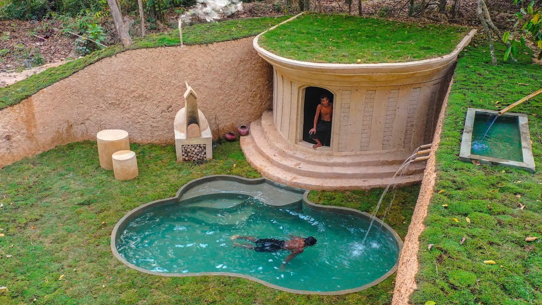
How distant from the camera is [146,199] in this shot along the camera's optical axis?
10058 mm

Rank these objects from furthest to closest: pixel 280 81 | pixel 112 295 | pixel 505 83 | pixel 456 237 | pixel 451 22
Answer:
pixel 451 22 → pixel 280 81 → pixel 505 83 → pixel 112 295 → pixel 456 237

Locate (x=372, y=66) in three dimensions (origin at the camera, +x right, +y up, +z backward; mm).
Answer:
(2190, 1847, -9286)

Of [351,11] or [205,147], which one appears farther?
[351,11]

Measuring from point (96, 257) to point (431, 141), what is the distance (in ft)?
27.3

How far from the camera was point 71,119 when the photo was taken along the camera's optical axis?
39.4 ft

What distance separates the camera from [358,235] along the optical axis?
9015 mm

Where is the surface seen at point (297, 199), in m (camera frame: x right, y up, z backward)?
(0.64, -1.11, -10.25)

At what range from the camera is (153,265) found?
26.8 feet

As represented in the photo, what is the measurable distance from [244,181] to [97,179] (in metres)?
3.62

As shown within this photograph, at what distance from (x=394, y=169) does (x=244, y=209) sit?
3.79 m

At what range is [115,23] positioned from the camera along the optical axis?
44.4 ft

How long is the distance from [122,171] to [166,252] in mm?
2999

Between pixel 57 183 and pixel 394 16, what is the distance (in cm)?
1251

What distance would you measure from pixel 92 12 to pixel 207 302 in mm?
15475

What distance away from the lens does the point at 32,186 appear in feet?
33.8

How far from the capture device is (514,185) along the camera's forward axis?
6.42 metres

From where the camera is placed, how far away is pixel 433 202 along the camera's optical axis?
6.15 metres

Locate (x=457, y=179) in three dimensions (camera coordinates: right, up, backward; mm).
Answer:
(2847, -407, -6608)

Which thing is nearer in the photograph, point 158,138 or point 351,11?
point 158,138

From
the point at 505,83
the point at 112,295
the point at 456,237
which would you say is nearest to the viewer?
the point at 456,237

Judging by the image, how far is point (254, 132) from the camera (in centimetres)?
1261

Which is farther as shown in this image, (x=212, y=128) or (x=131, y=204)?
(x=212, y=128)
